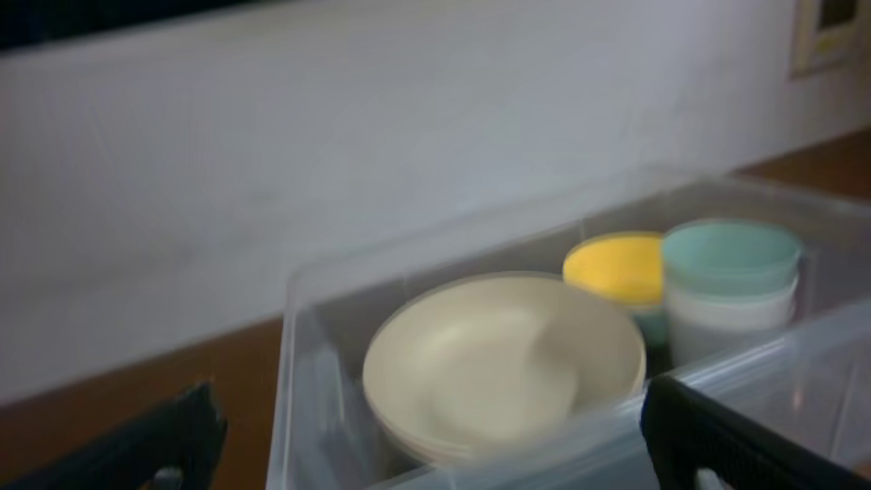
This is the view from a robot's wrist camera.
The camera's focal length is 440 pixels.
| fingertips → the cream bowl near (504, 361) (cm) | 30 |
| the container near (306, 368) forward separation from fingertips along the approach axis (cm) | 15 |
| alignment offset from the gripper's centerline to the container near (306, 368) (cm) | left by 8; down by 13 |
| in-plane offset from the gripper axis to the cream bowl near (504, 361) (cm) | right by 6; down by 18 |
